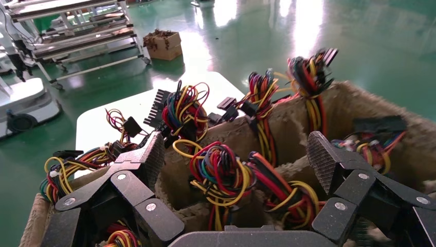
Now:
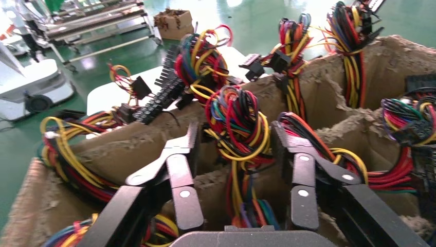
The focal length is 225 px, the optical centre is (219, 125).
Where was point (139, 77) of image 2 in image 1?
[130, 118]
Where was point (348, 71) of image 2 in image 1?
[310, 111]
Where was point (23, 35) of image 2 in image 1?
[9, 55]
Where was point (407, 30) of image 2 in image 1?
[379, 55]
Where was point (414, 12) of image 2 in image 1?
[384, 39]
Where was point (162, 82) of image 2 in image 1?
[150, 121]
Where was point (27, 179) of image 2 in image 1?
[32, 214]
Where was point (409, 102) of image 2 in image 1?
[351, 142]
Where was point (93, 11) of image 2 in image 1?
[83, 31]
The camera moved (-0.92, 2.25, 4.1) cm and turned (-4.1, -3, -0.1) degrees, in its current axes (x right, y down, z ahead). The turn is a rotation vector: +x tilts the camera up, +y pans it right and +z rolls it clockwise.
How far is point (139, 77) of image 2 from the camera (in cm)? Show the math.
In image 1: (130, 118)
Lens distortion: small
Without the rotation = (130, 118) rotated by (4.1, 3, 0.1) degrees = (143, 102)
Parallax in y = 102 - 77 = 25 px
Pixels from centre = 102 - 125 = -23 px
Depth = (focal length * move down - pixels from centre * move ahead) / parallax = (225 * 2.25 - (-23) * 4.1) / 25 = (506.25 - (-94.3)) / 25 = 600.55 / 25 = 24.0 cm
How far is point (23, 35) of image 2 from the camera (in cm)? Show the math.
In image 1: (9, 55)
Lens distortion: small
Without the rotation = (9, 55) rotated by (4.1, 3, 0.1) degrees = (25, 40)
Parallax in y = 40 - 35 = 5 px, too small to triangulate
Depth by eye: about 158.2 cm
